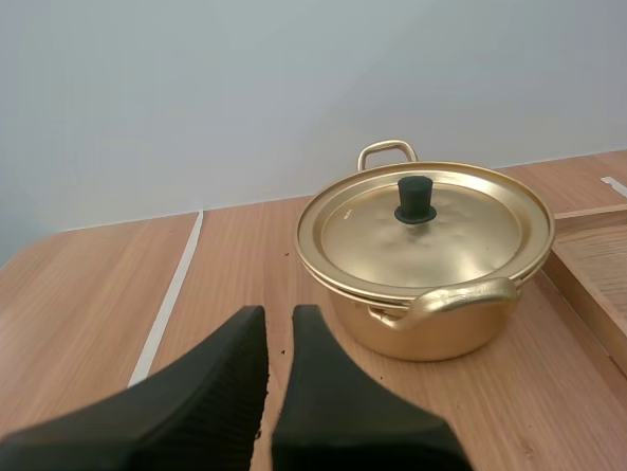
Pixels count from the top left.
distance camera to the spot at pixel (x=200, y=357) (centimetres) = 9.3
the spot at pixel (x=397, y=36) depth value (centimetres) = 40.4
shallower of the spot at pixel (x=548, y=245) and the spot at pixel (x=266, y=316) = spot at pixel (x=548, y=245)
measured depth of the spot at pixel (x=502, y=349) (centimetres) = 26.9
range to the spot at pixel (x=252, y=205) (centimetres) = 50.5
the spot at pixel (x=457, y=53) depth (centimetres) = 41.3
